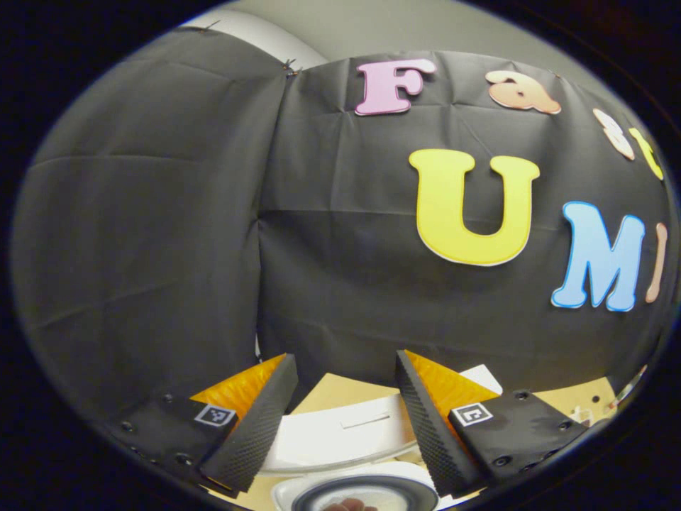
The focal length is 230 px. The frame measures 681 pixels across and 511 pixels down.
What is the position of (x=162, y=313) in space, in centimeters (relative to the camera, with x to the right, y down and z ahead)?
(-51.5, 18.5, 48.6)

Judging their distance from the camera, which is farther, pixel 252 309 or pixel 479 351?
pixel 252 309

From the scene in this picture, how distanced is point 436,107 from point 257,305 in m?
0.959

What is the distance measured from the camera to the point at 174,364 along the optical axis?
0.506 meters

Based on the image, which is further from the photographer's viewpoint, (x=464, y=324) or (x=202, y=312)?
(x=202, y=312)

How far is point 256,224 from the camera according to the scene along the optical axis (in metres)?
0.728

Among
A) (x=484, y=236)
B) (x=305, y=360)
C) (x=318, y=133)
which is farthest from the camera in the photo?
(x=305, y=360)

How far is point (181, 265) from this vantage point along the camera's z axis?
1.739ft

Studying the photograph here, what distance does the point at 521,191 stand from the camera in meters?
0.420

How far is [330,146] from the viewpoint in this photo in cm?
62.5

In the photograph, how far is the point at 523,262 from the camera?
439mm

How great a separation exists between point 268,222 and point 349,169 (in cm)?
32.3

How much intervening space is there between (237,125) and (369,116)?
1.374 feet

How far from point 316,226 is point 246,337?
530 millimetres

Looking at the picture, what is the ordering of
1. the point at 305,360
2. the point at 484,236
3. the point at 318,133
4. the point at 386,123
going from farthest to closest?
1. the point at 305,360
2. the point at 318,133
3. the point at 386,123
4. the point at 484,236

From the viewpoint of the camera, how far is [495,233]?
470mm

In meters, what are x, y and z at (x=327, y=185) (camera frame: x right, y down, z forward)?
(-0.039, -0.233, 0.634)

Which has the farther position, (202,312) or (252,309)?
(252,309)

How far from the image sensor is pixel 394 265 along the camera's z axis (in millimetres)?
585

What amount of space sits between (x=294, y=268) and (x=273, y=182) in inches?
13.04

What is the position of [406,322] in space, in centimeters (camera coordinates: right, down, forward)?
(18.3, 21.1, 58.6)

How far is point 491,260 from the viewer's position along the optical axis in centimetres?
47.7

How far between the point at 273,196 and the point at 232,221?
6.40 inches
